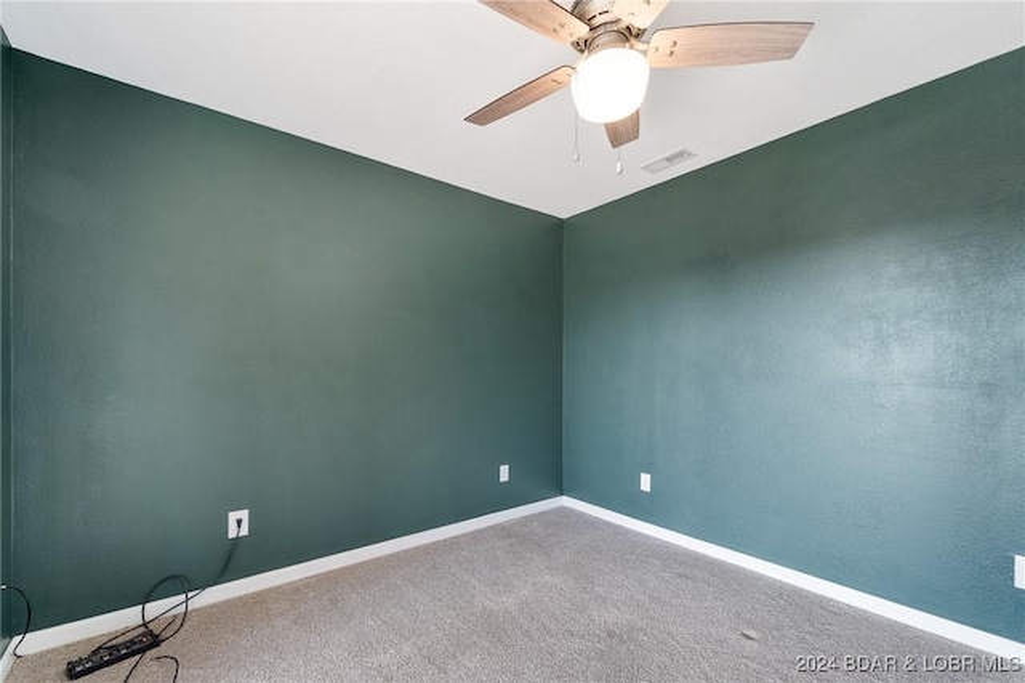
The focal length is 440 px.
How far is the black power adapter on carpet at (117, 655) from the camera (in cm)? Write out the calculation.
Endpoints: (65, 671), (158, 635)
Actual span ~ 38.5 cm
Apparent span = sqrt((158 - 65)**2 + (671 - 635)**2) = 100 px
Depth = focal length * actual span / apparent span = 440 * 38.5 / 100 = 169.4 cm
